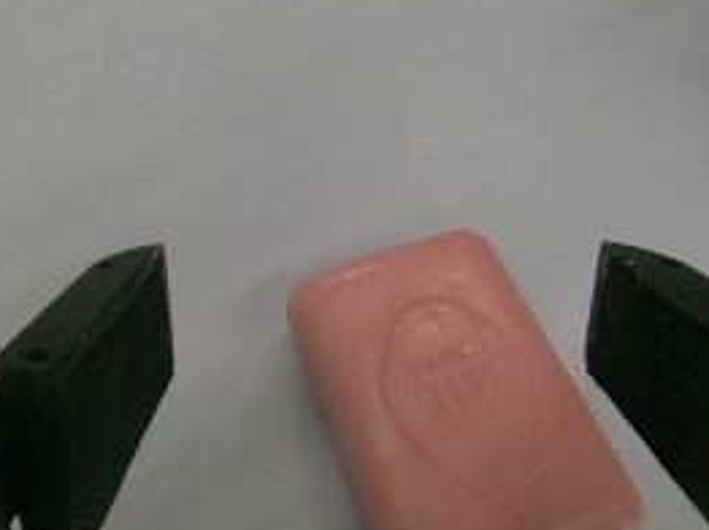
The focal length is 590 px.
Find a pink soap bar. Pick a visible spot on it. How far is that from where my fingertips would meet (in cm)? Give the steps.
Where the fingertips would meet: pixel (369, 285), depth ≈ 11.4 cm
Pink soap bar: pixel (493, 482), depth ≈ 11.5 cm
Forward = object depth - fingertip depth = 11.5 - 11.4 = 0.1 cm
Right of the fingertips ≈ 2.5 cm
Down from the fingertips ≈ 3.9 cm
Straight-line distance = sqrt(forward^2 + right^2 + down^2) = sqrt(0.1^2 + 2.5^2 + 3.9^2) = 4.6 cm
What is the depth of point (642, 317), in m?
0.085
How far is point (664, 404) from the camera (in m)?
0.081
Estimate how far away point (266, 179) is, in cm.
18.3
